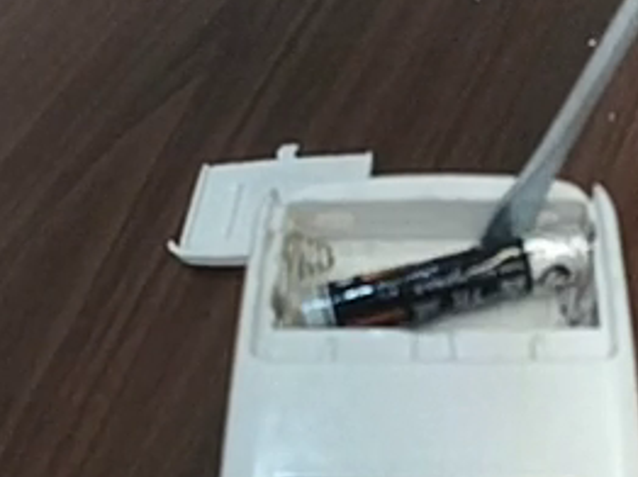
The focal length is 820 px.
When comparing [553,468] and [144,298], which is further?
[144,298]

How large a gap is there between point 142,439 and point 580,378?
11.8 cm

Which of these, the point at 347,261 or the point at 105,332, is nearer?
the point at 347,261

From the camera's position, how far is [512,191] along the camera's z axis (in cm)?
11.9

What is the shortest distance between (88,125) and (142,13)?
56mm

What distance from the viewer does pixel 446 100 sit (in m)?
0.22

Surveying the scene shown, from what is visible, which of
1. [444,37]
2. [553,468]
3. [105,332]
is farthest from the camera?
[444,37]

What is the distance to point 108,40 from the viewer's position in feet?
0.95

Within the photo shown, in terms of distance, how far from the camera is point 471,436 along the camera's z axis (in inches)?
3.77

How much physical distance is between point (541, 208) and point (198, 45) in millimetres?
179

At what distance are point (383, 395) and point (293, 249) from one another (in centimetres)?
3.0

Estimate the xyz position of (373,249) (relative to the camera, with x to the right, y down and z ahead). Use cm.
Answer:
(0.8, 0.2, 12.4)

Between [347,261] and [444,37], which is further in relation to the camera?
[444,37]

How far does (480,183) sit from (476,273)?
1.6 centimetres

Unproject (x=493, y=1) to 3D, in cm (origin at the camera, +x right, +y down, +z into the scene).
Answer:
(5.2, -7.4, 24.2)

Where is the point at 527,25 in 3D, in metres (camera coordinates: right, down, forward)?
(0.060, -0.064, 0.231)

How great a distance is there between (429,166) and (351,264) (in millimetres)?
91

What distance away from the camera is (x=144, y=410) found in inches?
7.47

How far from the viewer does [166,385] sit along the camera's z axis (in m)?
0.19

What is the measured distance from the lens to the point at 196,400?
187 mm

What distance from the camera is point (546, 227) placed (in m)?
0.12

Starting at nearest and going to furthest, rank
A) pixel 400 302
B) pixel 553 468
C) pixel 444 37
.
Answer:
pixel 553 468
pixel 400 302
pixel 444 37

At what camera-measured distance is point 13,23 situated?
324 millimetres
